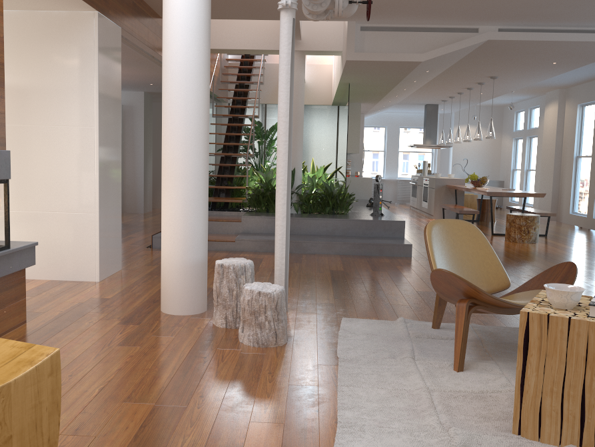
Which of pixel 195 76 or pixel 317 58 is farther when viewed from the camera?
pixel 317 58

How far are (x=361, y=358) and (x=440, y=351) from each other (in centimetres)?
51

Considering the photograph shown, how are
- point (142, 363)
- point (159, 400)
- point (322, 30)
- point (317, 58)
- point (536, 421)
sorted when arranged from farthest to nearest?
point (317, 58), point (322, 30), point (142, 363), point (159, 400), point (536, 421)

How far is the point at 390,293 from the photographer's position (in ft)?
16.3

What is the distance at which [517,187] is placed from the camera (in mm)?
15046

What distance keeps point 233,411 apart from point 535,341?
1.27m

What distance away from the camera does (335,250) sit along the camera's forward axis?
7001 millimetres

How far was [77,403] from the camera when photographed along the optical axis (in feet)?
8.40

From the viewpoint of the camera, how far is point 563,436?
2.28 metres

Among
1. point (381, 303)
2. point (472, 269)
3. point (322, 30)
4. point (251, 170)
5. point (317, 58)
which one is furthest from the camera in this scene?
point (317, 58)

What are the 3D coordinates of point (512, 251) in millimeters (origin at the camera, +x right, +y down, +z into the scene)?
(2794, 359, 7746)

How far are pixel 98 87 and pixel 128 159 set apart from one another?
6.70 metres

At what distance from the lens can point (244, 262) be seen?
3.84 m

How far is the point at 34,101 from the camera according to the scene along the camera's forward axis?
494cm

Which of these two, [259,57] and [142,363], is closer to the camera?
[142,363]

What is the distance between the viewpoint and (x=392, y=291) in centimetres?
507

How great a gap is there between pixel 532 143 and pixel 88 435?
13810 mm

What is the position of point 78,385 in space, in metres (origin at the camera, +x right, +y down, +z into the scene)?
(-1.03, 0.76, 2.77)

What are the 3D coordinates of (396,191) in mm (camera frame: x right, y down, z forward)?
(2806, -902, 16901)

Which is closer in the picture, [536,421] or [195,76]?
[536,421]

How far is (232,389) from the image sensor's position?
9.14ft

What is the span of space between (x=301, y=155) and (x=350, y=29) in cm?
197

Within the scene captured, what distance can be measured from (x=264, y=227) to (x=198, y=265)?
3531 millimetres
